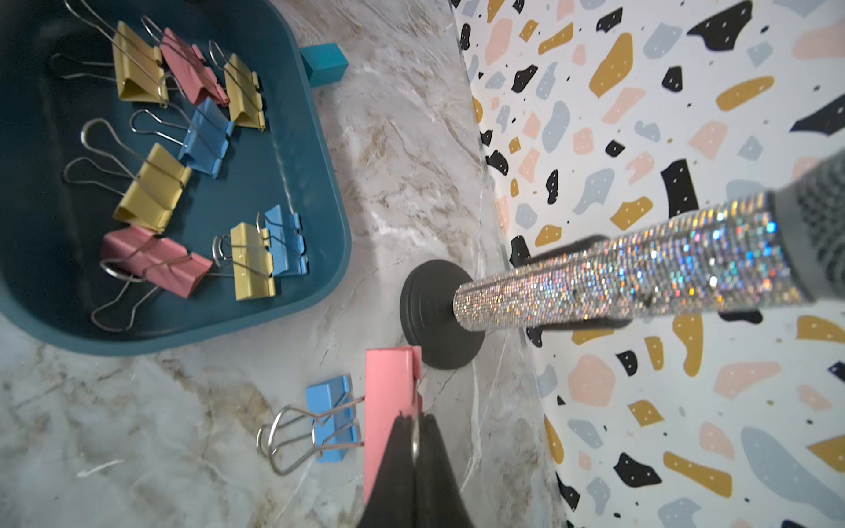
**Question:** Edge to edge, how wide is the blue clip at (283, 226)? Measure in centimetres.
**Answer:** 2.8

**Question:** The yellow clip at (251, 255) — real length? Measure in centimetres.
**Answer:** 5.2

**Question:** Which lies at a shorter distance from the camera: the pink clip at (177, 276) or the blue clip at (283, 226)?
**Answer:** pink clip

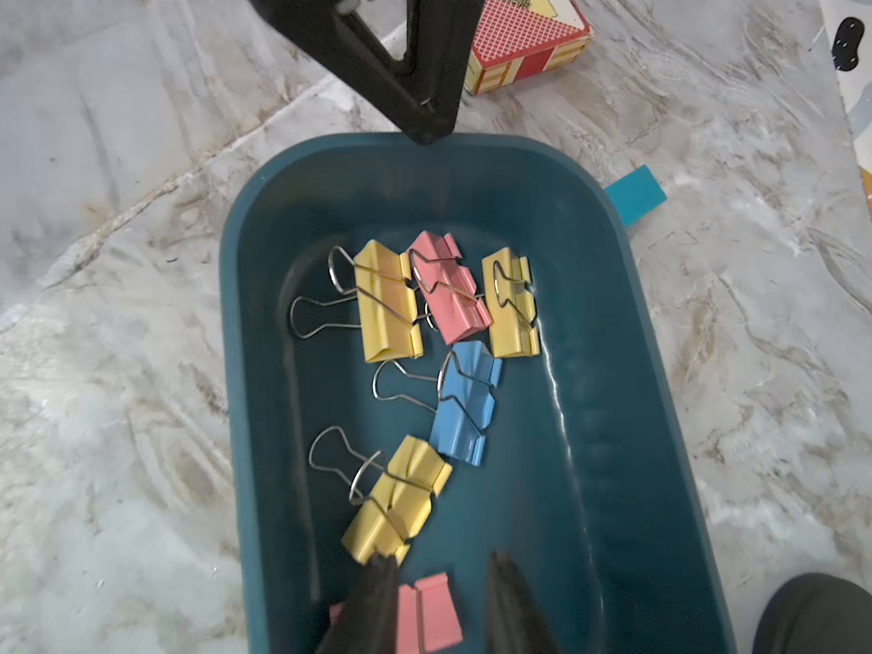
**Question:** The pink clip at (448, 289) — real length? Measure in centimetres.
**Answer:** 5.2

